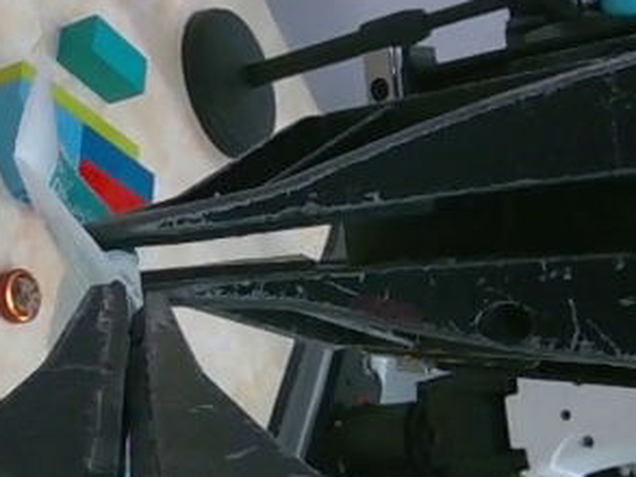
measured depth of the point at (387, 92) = 9.1 inches
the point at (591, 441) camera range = 23.6 inches
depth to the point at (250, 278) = 7.2 inches
